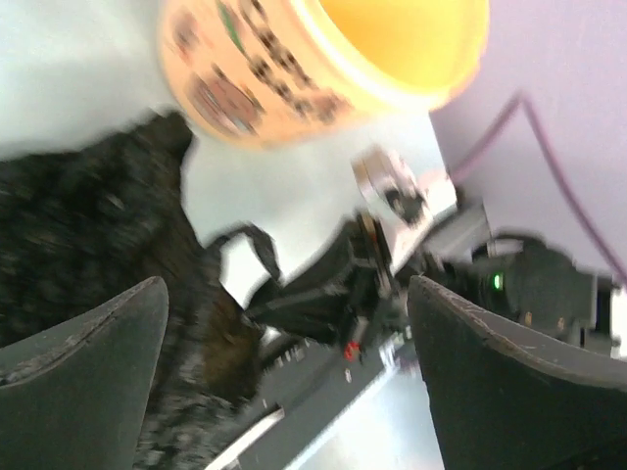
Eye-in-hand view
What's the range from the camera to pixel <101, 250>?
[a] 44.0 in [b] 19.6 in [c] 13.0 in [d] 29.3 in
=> c
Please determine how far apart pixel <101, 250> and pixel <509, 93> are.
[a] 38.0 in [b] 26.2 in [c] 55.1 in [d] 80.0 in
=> b
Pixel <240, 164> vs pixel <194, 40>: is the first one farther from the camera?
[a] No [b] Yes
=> b
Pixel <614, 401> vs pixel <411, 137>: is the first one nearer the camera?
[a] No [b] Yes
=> b
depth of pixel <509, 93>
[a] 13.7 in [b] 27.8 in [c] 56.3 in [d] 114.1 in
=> b
